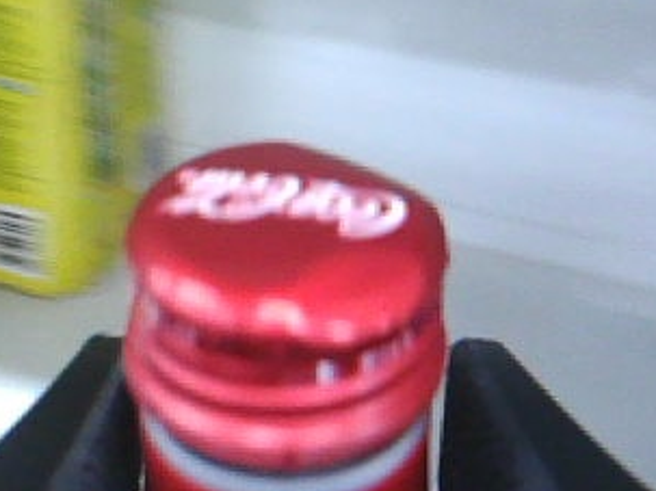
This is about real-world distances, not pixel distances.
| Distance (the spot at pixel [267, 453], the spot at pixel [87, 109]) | 35 cm. |
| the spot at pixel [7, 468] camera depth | 9 cm. |
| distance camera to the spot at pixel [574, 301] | 49 cm. |
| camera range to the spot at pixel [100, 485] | 9 cm. |
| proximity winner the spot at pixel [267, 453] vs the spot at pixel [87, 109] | The spot at pixel [267, 453]. |
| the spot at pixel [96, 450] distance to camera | 9 cm. |
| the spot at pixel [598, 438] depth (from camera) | 42 cm. |
